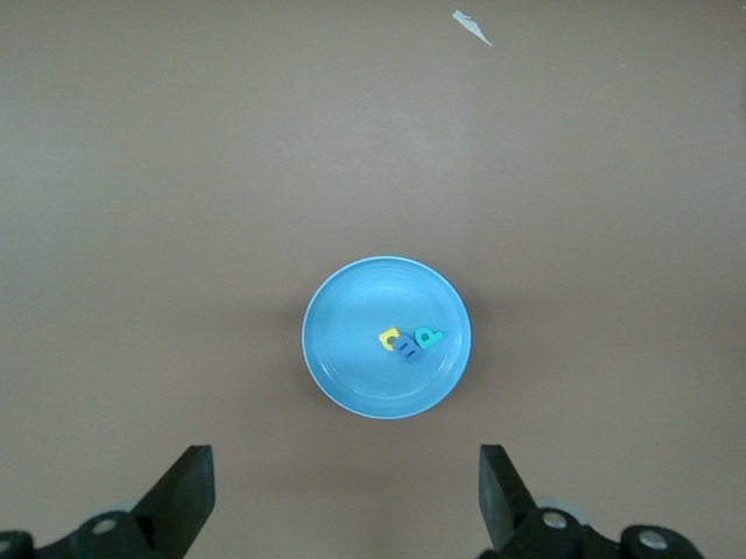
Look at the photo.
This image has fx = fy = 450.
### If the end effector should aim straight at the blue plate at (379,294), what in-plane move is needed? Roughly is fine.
1 cm right, then 2 cm up

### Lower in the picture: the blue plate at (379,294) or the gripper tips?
the gripper tips

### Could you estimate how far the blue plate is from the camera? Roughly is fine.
54 cm

